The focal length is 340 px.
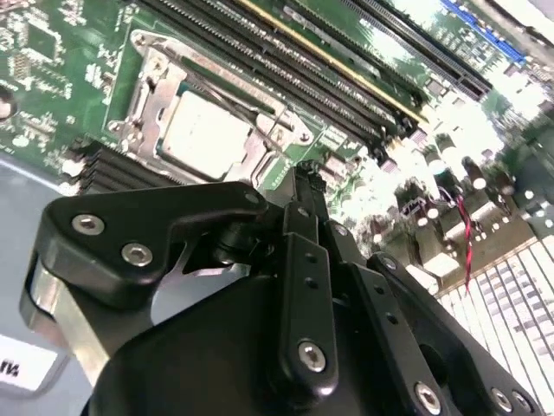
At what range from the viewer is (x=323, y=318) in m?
0.075

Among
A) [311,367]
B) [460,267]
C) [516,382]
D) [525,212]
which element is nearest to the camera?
[311,367]

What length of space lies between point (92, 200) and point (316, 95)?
12.3cm

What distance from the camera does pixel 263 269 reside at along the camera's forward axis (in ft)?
0.344

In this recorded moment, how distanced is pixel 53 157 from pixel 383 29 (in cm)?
20.8

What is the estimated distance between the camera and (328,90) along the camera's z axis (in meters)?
0.164

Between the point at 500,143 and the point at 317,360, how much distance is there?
0.166 metres

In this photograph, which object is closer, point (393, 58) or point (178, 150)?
point (393, 58)

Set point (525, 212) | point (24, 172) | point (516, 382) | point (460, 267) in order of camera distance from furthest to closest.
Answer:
point (24, 172) > point (460, 267) > point (525, 212) > point (516, 382)

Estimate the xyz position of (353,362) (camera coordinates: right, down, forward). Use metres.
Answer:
(0.017, 0.035, 0.076)

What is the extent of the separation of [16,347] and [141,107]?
0.438ft

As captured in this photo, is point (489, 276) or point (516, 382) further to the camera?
point (489, 276)

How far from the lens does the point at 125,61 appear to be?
0.172 metres

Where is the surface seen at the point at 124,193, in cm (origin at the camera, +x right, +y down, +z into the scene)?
(-3.8, -0.3, 8.7)

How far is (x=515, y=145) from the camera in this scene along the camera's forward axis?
174 mm

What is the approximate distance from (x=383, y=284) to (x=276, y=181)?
4.75 inches

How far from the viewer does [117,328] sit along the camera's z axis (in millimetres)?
68

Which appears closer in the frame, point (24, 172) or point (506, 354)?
point (506, 354)

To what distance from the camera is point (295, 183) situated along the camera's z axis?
0.479 ft

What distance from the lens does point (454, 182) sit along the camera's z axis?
0.185 metres

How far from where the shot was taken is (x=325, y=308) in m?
0.078

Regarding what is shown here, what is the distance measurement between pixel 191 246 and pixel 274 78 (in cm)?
10.0

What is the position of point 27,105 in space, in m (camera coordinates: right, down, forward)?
(-0.144, -0.058, 0.197)
